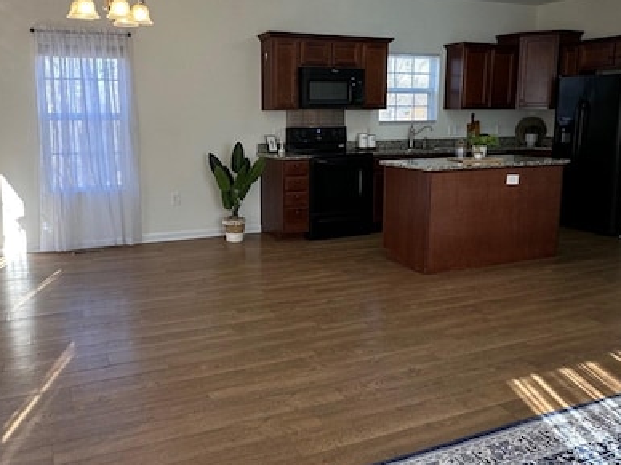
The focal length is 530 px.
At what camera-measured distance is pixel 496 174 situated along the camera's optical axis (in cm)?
468

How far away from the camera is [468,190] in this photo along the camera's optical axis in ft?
15.0

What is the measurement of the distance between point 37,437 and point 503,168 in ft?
13.1

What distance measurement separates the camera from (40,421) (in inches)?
90.3

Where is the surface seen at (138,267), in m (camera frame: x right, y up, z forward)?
(-1.53, -0.31, 4.60)

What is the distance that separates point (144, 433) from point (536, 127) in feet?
22.2

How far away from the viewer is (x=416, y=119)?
686cm

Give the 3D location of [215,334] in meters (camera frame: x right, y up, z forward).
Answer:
(-0.59, -0.62, 3.24)

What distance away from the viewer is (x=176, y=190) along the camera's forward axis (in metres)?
5.55

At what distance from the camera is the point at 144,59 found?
16.8 feet

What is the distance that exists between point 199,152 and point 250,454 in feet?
13.1

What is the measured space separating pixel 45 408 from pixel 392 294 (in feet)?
8.05

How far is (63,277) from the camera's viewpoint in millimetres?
4280

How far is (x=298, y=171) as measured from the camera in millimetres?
5502

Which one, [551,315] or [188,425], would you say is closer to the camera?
[188,425]

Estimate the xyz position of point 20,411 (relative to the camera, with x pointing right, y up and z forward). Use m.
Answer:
(-1.31, -0.81, 2.36)

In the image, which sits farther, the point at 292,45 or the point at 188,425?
the point at 292,45

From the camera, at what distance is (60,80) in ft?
15.7

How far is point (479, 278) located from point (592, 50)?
12.1 feet

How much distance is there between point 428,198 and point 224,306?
6.16 feet

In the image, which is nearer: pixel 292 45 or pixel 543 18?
pixel 292 45

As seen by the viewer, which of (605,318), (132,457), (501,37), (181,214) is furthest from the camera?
(501,37)

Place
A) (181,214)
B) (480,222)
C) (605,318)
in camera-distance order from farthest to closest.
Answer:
(181,214)
(480,222)
(605,318)
